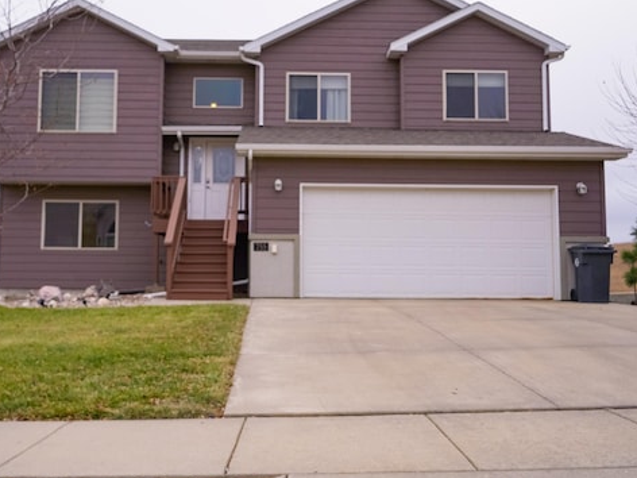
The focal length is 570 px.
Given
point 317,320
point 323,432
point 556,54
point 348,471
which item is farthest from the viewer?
point 556,54

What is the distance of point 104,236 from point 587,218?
1075 centimetres

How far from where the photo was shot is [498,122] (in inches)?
529

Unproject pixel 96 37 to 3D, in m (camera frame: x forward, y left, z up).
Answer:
(13.02, 5.23, 4.76)

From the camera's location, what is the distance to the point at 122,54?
13.1 metres

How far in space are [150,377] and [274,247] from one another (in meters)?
6.18

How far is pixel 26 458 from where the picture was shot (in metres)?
3.74

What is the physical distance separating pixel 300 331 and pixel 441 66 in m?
8.21

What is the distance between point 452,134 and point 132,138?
7.26 metres

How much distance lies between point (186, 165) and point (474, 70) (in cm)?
721

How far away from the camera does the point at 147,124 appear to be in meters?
13.0

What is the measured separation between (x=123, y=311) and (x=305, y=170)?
14.9 feet

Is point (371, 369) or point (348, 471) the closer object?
point (348, 471)

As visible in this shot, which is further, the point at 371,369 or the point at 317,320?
the point at 317,320

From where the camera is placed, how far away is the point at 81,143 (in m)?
12.8

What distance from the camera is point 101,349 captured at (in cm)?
651

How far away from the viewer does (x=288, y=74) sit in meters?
13.4

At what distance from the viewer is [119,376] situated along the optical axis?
5.51 metres

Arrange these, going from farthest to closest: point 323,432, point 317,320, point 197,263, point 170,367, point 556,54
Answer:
point 556,54
point 197,263
point 317,320
point 170,367
point 323,432

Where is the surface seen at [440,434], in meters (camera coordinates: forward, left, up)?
(4.30, -0.88, -1.42)

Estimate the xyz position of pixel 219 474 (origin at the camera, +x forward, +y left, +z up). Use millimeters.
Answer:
(3509, 609, -1434)

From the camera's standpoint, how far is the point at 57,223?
13484 millimetres

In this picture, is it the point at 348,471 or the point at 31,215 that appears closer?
the point at 348,471
